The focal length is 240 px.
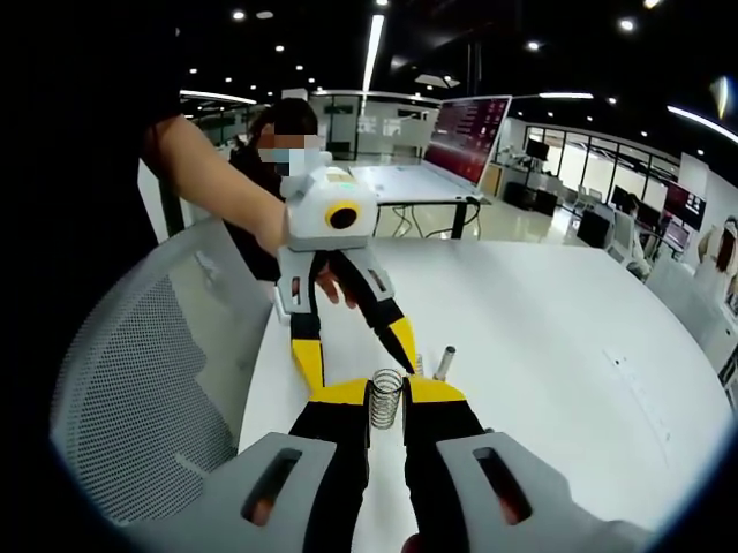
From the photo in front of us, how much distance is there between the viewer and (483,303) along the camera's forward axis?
0.41 meters

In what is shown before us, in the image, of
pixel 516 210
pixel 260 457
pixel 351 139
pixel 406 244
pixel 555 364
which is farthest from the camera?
pixel 351 139

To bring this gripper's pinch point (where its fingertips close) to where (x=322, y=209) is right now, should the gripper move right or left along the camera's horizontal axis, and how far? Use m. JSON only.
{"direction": "left", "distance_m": 0.047}

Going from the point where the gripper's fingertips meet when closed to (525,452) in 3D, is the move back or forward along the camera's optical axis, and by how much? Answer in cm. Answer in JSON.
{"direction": "back", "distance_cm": 8.1}

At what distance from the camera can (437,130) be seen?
66.1 cm

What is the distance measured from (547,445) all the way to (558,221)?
550.7 cm

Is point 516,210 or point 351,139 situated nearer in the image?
point 516,210

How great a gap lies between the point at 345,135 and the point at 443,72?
2.78 metres

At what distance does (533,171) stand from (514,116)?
188.7cm

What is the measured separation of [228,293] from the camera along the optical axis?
0.29 meters

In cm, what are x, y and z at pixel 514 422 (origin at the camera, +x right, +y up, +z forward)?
(15.9, -17.7, 21.4)

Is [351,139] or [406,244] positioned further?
[351,139]

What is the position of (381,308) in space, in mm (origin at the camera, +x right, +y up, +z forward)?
(1, -30, 198)

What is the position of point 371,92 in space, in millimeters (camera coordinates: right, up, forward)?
(-176, 4239, 4661)

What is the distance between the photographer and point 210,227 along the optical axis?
0.900 ft

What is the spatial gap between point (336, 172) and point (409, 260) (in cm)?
36.1

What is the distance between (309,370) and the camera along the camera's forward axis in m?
0.16

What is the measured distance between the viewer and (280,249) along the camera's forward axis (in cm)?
19.9

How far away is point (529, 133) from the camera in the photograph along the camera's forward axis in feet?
15.70

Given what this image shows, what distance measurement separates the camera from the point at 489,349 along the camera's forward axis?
12.50 inches

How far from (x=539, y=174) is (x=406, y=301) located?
5714mm

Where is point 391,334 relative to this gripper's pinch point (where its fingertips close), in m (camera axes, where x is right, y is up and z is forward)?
(0.006, 0.012, 0.063)

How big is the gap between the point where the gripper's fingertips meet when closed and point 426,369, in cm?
18.3

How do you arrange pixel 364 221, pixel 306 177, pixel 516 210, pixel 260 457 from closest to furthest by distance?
pixel 260 457 → pixel 306 177 → pixel 364 221 → pixel 516 210

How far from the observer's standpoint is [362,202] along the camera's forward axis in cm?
18.3

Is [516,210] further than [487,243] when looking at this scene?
Yes

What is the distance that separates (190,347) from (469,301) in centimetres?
43.0
